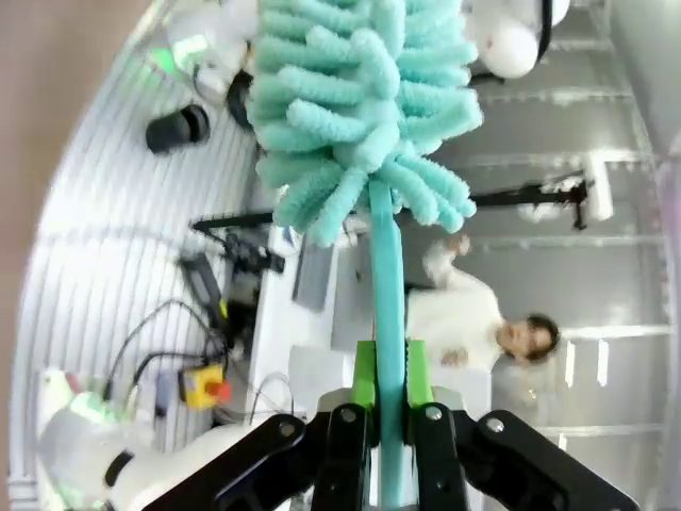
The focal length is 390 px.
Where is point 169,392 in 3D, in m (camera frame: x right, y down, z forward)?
(-0.334, 0.254, 0.667)

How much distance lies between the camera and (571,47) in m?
2.48

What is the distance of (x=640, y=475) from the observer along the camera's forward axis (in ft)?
5.76

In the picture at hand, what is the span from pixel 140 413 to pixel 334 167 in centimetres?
65.7

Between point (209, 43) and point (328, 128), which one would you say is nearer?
point (328, 128)

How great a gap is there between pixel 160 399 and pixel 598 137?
117.67 inches

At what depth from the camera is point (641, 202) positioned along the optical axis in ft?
6.90

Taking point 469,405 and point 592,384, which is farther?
point 592,384

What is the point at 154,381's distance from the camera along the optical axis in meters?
0.64

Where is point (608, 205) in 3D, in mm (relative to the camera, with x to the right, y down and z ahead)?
(285, -59, 344)

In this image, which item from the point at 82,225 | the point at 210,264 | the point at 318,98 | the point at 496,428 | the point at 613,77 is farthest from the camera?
the point at 613,77

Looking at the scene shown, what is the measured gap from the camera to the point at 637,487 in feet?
5.70

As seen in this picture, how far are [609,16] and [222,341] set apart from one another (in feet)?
12.89

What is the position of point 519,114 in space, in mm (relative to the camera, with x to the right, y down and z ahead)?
(1352, -1115, 2590)

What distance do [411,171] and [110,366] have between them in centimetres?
63.0

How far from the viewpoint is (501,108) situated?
2669mm

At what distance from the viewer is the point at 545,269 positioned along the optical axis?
2353 mm

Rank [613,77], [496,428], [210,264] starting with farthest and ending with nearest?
1. [613,77]
2. [210,264]
3. [496,428]

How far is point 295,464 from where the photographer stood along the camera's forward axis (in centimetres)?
9.4

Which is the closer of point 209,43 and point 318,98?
point 318,98

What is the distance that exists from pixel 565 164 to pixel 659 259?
959mm

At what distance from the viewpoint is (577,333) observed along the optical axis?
2.20 meters

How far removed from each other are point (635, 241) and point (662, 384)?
1013 millimetres
